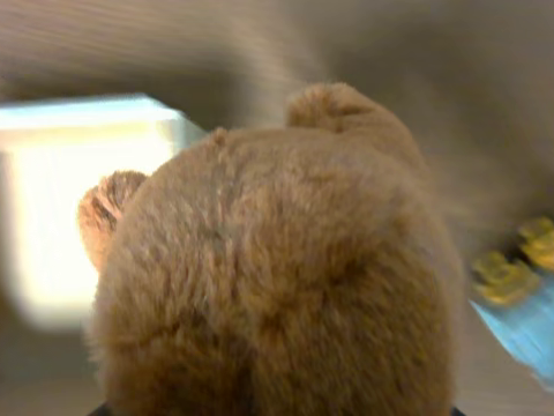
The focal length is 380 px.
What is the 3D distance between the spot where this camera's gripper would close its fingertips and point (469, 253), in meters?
0.240

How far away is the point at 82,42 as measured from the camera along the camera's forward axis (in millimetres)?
280

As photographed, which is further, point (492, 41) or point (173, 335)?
point (492, 41)

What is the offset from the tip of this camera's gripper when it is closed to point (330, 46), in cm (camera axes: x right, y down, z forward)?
(4.0, -15.4, 18.3)

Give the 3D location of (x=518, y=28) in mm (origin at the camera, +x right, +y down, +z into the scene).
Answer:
(180, -134, 275)

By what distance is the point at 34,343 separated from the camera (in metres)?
0.295

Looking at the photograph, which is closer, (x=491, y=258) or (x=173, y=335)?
(x=173, y=335)

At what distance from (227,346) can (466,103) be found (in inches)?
11.11

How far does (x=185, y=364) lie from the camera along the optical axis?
0.219 ft

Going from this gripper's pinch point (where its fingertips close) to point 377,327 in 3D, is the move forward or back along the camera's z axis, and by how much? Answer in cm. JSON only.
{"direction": "back", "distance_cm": 3.2}

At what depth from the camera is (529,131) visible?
279mm

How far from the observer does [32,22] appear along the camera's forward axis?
0.917ft

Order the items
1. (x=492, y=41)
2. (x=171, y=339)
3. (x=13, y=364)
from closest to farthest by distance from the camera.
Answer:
(x=171, y=339), (x=492, y=41), (x=13, y=364)

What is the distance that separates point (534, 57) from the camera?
27.6 centimetres

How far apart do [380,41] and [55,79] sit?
9.68 inches

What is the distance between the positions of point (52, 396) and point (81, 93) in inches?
9.45

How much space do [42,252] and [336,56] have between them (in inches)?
10.68

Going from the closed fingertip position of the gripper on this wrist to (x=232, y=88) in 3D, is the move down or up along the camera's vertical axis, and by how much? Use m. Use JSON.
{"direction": "up", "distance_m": 0.124}

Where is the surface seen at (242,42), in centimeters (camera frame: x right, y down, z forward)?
(-2.5, -12.4, 27.8)

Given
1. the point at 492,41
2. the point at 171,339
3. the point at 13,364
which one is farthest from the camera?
the point at 13,364

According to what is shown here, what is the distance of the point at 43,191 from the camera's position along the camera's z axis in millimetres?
288

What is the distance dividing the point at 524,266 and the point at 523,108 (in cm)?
11.8

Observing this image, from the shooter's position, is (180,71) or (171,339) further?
(180,71)

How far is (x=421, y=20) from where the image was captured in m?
0.275

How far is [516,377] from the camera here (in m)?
0.291

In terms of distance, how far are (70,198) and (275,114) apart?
0.555 feet

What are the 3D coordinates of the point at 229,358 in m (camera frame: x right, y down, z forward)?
(-0.008, 0.025, 0.063)
